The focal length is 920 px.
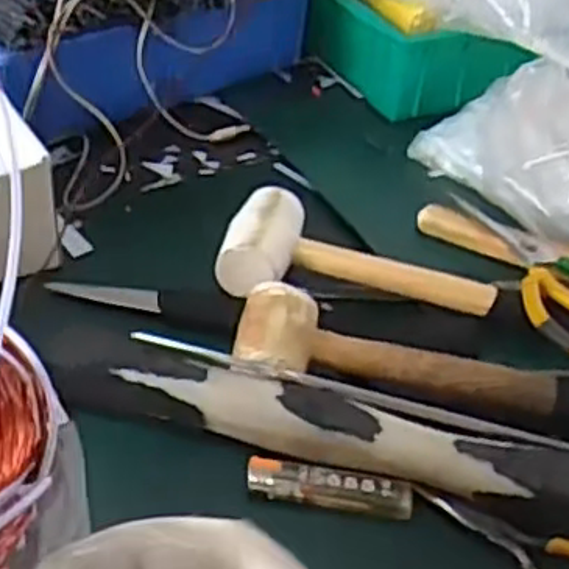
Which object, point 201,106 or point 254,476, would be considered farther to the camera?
point 201,106

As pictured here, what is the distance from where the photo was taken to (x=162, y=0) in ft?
2.243

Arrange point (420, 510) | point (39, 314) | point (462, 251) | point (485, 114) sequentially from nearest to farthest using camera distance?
point (420, 510), point (39, 314), point (462, 251), point (485, 114)

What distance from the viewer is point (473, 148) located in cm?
71.4

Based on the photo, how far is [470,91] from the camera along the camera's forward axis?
2.627ft

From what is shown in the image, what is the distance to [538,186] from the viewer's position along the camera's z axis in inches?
25.38

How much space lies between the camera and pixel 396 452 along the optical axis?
47.2 centimetres

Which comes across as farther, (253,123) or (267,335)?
(253,123)

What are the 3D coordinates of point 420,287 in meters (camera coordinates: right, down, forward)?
(0.085, 0.003, 0.589)

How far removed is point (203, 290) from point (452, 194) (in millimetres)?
209

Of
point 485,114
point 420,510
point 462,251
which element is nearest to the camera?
point 420,510

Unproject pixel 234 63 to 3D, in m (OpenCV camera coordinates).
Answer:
(-0.043, -0.184, 0.790)

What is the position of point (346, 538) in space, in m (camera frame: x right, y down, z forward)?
(0.032, 0.130, 0.464)

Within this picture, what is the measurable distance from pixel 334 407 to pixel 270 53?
0.416m

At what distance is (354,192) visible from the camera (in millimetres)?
700

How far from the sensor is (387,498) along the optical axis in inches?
18.47

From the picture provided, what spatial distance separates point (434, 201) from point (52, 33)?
0.962 ft

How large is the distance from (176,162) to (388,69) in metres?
0.192

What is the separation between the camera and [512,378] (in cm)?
51.9

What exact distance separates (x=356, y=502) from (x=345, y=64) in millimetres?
465

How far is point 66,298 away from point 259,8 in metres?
0.316

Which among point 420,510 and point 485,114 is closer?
point 420,510

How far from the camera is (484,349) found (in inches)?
22.56
